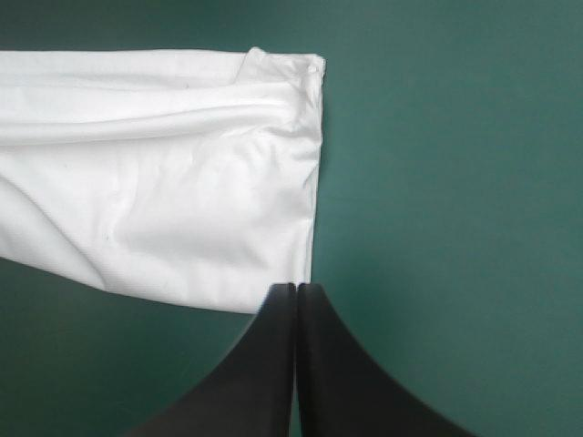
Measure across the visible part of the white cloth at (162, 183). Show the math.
Physical size ≈ 20.4 cm
Edges: (162, 50), (162, 300)
Apparent size = 300 - 50 = 250 px
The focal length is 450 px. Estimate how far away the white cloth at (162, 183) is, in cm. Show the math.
Depth = focal length · physical size / apparent size = 450 · 20.4 / 250 = 36.7 cm
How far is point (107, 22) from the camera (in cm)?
39.4
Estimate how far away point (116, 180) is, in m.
0.352
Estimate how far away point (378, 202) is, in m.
0.330
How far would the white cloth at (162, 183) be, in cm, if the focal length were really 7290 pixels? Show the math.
Depth = focal length · physical size / apparent size = 7290 · 20.4 / 250 = 594.9 cm
